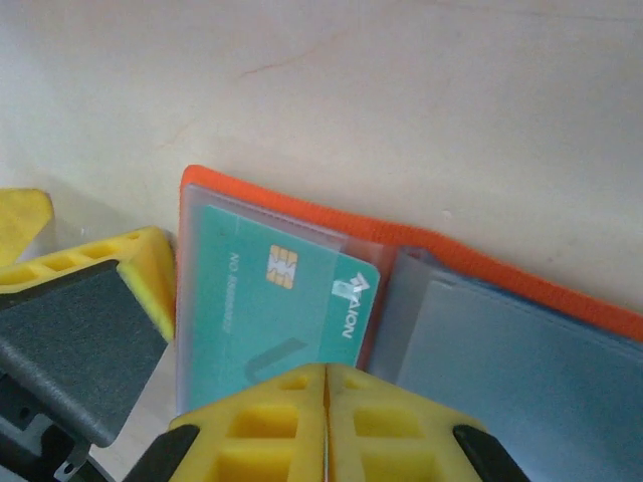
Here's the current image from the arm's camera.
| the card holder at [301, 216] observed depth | 4.3 inches. |
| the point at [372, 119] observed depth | 3.8 inches. |
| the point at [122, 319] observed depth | 4.6 inches. |
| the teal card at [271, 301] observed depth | 4.4 inches. |
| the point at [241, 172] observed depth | 4.9 inches. |
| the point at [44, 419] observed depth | 4.3 inches. |
